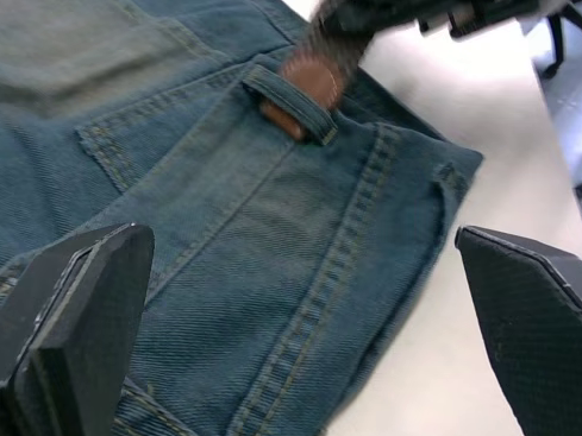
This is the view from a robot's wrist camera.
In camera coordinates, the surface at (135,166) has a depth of 0.223 m.
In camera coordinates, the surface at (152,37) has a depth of 0.282 m.
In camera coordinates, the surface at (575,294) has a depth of 0.069 m.
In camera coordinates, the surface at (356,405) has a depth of 0.200 m.
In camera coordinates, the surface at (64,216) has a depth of 0.200 m.
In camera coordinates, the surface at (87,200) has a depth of 0.208 m.
